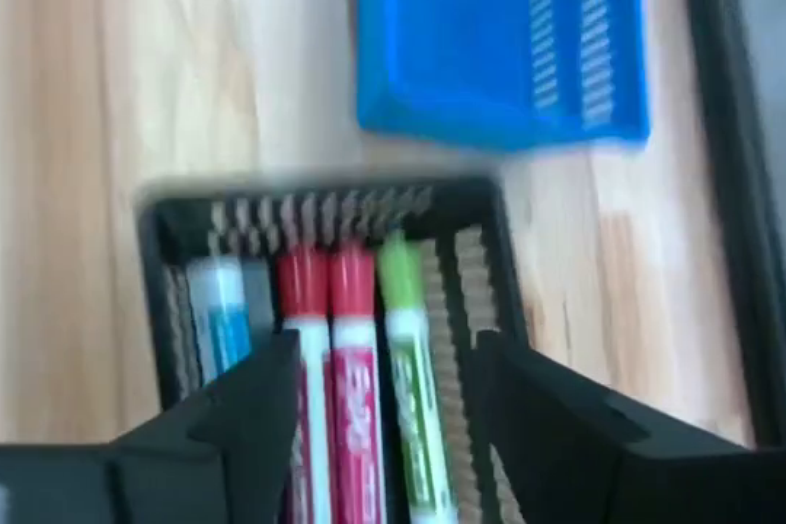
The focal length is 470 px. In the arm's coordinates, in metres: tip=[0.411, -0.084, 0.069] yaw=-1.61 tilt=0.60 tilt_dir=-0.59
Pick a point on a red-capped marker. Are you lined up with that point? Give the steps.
Red-capped marker: at (302, 264)
Spot straight below the gripper: (314, 339)
Gap right in the image ≈ -0.006 m
Gap up in the image ≈ 0.026 m
Image right, in the arm's axes = (cos(yaw), sin(yaw)) = (cos(-1.61), sin(-1.61)) = (-0.039, -0.999)
Image up, in the arm's axes = (-sin(yaw), cos(yaw)) = (0.999, -0.039)
Move = gap right · image right + gap up · image up = -0.006 · (-0.039, -0.999) + 0.026 · (0.999, -0.039) = (0.026, 0.005) m
Target = tip + move = (0.411, -0.084) + (0.026, 0.005) = (0.437, -0.079) m
Distance to move = √(0.026² + 0.005²) = 0.026 m
Lined up (within 0.02 m)? 0.026 ≥ 0.02, so no
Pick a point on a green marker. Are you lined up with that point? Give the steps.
Green marker: at (431, 499)
Spot straight below the gripper: (314, 339)
Gap right in the image ≈ 0.046 m
Gap up in the image ≈ -0.059 m
Image right, in the arm's axes = (cos(yaw), sin(yaw)) = (cos(-1.61), sin(-1.61)) = (-0.039, -0.999)
Image up, in the arm's axes = (-sin(yaw), cos(yaw)) = (0.999, -0.039)
Move = gap right · image right + gap up · image up = 0.046 · (-0.039, -0.999) + (-0.059) · (0.999, -0.039) = (-0.061, -0.044) m
Target = tip + move = (0.411, -0.084) + (-0.061, -0.044) = (0.350, -0.128) m
Distance to move = √((-0.061)² + (-0.044)²) = 0.075 m
Lined up (within 0.02 m)? 0.075 ≥ 0.02, so no
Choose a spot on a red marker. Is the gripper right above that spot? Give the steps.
Red marker: at (360, 459)
Spot straight below the gripper: (314, 339)
Gap right in the image ≈ 0.018 m
Gap up in the image ≈ -0.041 m
Image right, in the arm's axes = (cos(yaw), sin(yaw)) = (cos(-1.61), sin(-1.61)) = (-0.039, -0.999)
Image up, in the arm's axes = (-sin(yaw), cos(yaw)) = (0.999, -0.039)
Move = gap right · image right + gap up · image up = 0.018 · (-0.039, -0.999) + (-0.041) · (0.999, -0.039) = (-0.042, -0.016) m
Target = tip + move = (0.411, -0.084) + (-0.042, -0.016) = (0.369, -0.100) m
Distance to move = √((-0.042)² + (-0.016)²) = 0.045 m
Lined up (within 0.02 m)? 0.045 ≥ 0.02, so no
